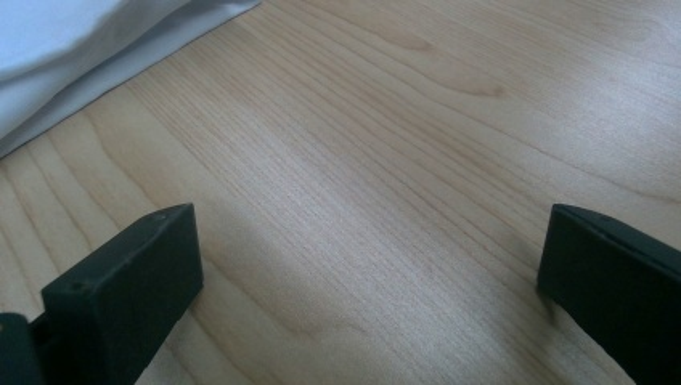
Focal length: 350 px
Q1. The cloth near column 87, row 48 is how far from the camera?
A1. The camera is 11 cm from the cloth near column 87, row 48.

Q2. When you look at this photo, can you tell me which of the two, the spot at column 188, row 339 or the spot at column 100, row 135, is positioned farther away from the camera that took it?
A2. The spot at column 100, row 135 is further.

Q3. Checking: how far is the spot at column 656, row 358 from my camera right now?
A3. It's roughly 6 cm from the lens.

